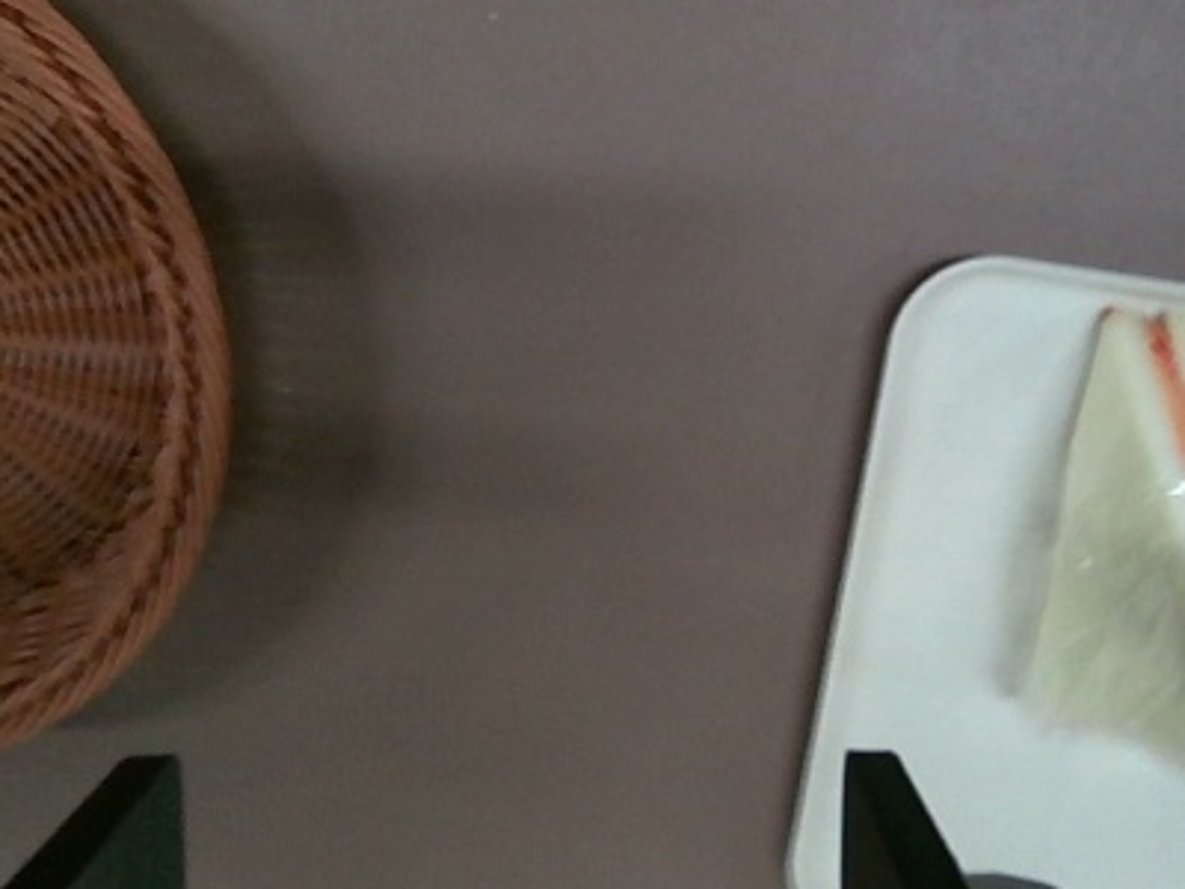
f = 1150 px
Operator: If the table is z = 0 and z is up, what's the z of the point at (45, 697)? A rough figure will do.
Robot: ~5 centimeters.
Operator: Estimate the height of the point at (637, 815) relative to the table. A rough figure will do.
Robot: ~0 centimeters.
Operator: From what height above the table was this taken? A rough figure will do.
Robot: ~39 centimeters.
